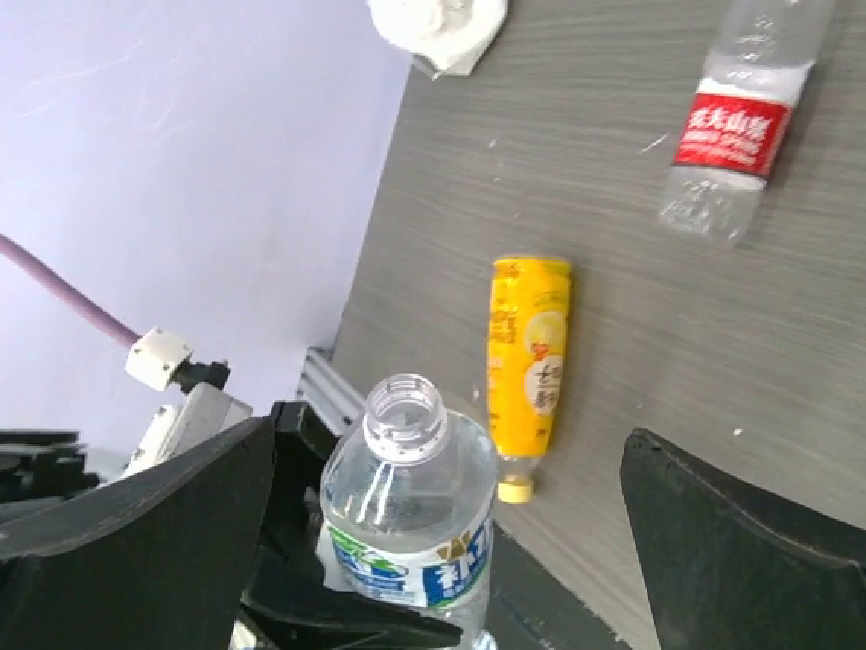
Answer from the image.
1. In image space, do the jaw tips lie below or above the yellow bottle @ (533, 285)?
Below
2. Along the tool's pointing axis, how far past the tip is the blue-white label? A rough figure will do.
Around 6 millimetres
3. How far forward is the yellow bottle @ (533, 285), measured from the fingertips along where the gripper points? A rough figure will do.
Around 285 millimetres
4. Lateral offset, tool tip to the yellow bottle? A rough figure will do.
66 millimetres to the right
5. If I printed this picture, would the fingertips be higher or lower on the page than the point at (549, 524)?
Higher
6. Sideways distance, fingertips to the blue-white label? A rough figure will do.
6 millimetres to the left
